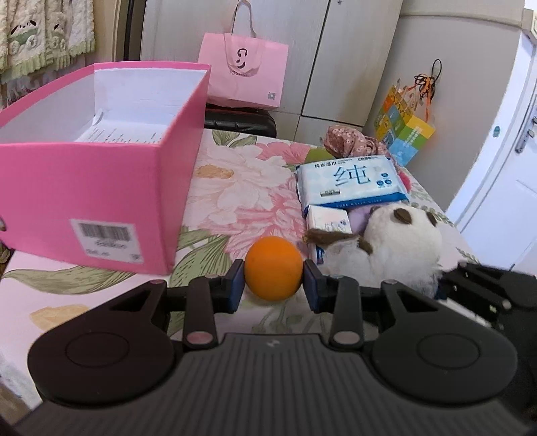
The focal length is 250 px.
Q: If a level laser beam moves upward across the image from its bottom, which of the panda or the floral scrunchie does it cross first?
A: the panda
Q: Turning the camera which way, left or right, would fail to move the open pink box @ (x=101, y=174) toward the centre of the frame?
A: right
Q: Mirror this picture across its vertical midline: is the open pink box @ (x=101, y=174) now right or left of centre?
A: right
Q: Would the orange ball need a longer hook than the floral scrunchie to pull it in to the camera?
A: no
